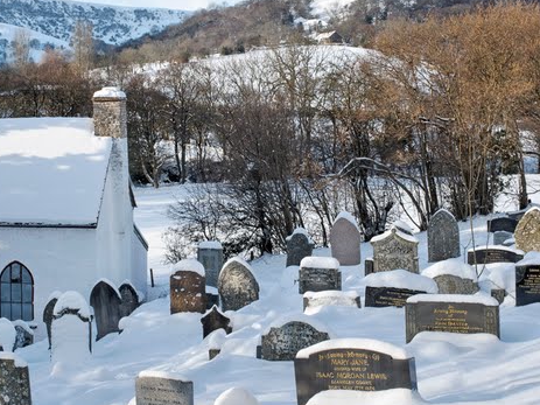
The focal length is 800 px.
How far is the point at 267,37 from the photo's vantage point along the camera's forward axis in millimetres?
61095

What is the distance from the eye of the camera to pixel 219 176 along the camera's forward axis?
88.2ft

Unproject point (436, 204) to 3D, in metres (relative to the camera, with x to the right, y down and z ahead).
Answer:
(5.82, 0.06, 27.77)

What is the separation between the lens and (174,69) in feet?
190

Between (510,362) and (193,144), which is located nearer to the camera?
(510,362)

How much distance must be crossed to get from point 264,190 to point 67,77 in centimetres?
3659

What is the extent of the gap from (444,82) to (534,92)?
129 inches

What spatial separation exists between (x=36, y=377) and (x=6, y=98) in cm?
4527

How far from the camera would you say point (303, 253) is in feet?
64.1

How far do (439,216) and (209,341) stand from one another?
23.8 feet

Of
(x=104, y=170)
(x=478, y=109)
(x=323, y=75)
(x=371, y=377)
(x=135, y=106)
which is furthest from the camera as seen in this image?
(x=135, y=106)

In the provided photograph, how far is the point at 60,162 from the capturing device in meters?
21.6

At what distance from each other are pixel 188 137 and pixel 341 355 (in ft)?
153

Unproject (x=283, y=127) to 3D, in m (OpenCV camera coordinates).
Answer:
(0.46, -2.43, 25.71)

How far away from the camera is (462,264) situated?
40.7 ft

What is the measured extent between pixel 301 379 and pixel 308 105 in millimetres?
23067

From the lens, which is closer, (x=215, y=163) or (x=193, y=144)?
(x=215, y=163)

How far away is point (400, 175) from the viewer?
27.0 meters

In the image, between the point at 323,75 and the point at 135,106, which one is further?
the point at 135,106

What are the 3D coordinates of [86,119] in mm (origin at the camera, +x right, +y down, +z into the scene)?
(-5216, -2374, 22643)

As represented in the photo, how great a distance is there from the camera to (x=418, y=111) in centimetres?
2638

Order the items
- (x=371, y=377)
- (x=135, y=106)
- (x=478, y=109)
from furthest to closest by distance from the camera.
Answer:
(x=135, y=106)
(x=478, y=109)
(x=371, y=377)

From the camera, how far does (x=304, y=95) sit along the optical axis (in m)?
30.4
